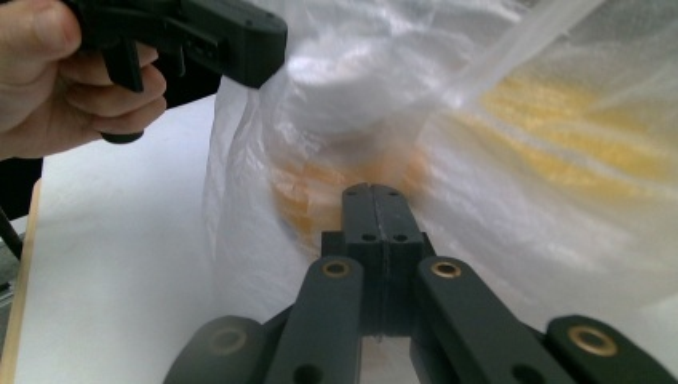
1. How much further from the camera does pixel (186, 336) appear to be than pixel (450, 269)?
approx. 5.9 inches
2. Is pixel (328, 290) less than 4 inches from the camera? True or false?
true
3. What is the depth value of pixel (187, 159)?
approx. 14.4 inches
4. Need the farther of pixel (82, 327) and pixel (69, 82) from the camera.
pixel (82, 327)
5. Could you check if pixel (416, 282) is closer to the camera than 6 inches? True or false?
true
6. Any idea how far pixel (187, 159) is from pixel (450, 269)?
approx. 13.8 inches
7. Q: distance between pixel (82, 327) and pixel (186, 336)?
approx. 3.1 inches
